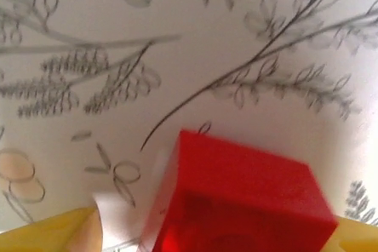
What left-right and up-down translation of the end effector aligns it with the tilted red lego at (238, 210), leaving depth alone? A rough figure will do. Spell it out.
Right zero inches and up one inch

